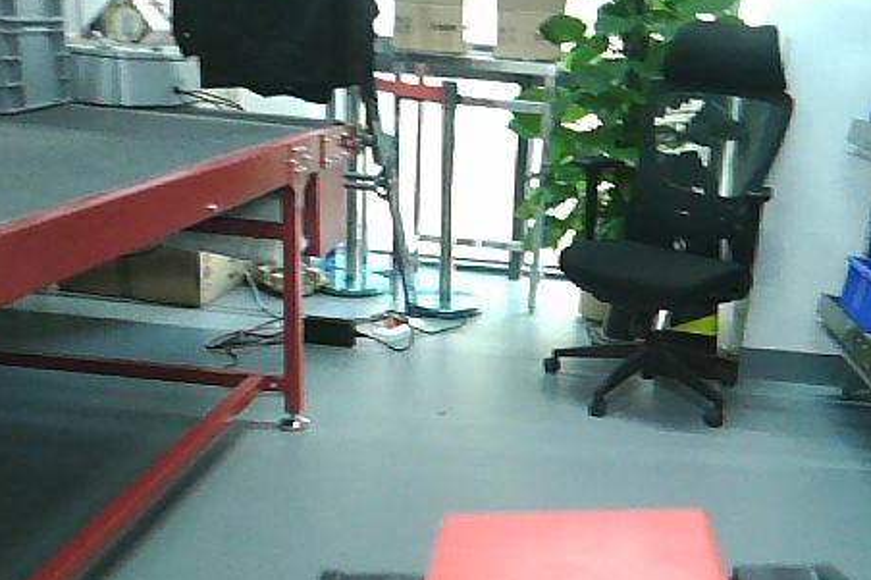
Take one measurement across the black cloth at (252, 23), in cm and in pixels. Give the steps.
True size ≈ 54.2 cm
Endpoints: (174, 18), (372, 33)
Size in pixels = √((372 − 174)² + (33 − 18)²) = 199 px
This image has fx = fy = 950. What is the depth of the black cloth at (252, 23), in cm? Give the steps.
Depth = focal length × true size ÷ size in pixels = 950 × 54.2 ÷ 199 = 258.7 cm
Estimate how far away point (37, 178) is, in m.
1.647
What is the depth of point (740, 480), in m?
2.549
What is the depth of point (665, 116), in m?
3.128
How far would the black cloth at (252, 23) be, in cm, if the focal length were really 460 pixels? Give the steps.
Depth = focal length × true size ÷ size in pixels = 460 × 54.2 ÷ 199 = 125.3 cm
